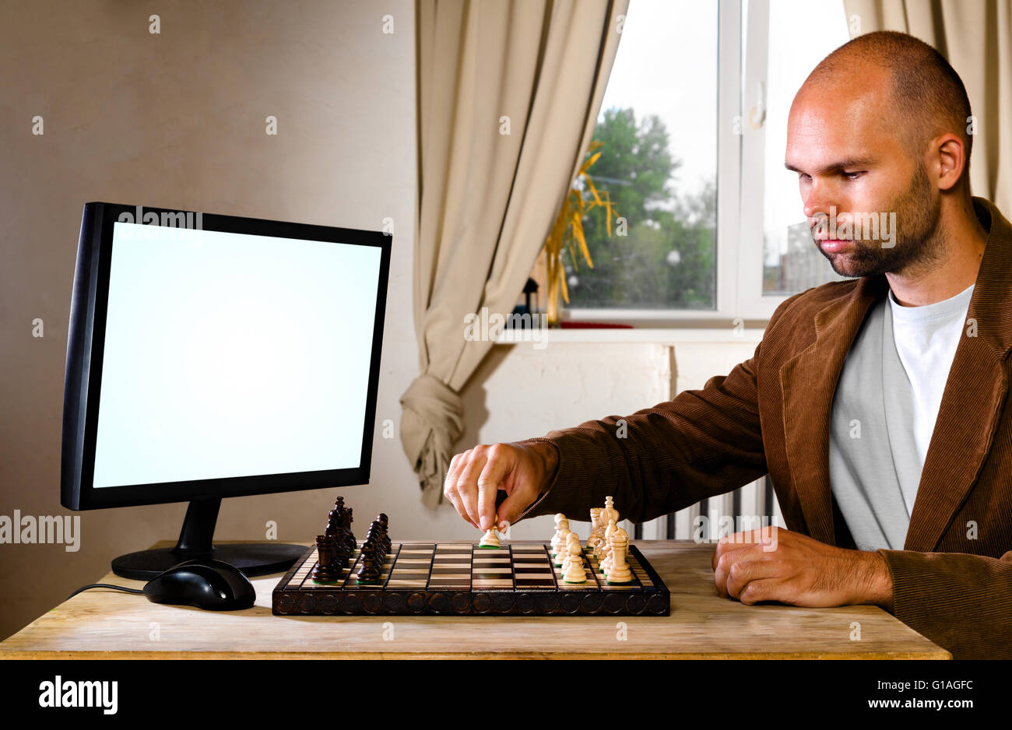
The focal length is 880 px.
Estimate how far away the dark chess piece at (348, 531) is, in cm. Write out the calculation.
Edges: (346, 507), (352, 553)
Actual span ≈ 6.5 cm
Span in pixels = √((352 - 346)² + (553 - 507)²) = 46 px
Depth = focal length · actual span / span in pixels = 880 · 6.5 / 46 = 124.3 cm
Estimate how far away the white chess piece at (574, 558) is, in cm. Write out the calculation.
Edges: (568, 534), (576, 583)
Actual span ≈ 6.4 cm
Span in pixels = √((576 - 568)² + (583 - 534)²) = 50 px
Depth = focal length · actual span / span in pixels = 880 · 6.4 / 50 = 112.6 cm
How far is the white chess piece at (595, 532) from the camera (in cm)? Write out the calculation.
Edges: (599, 508), (594, 556)
Actual span ≈ 7.1 cm
Span in pixels = √((599 - 594)² + (556 - 508)²) = 48 px
Depth = focal length · actual span / span in pixels = 880 · 7.1 / 48 = 130.2 cm
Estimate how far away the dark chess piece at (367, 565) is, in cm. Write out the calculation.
Edges: (370, 543), (368, 583)
Actual span ≈ 5.1 cm
Span in pixels = √((370 - 368)² + (583 - 543)²) = 40 px
Depth = focal length · actual span / span in pixels = 880 · 5.1 / 40 = 112.2 cm
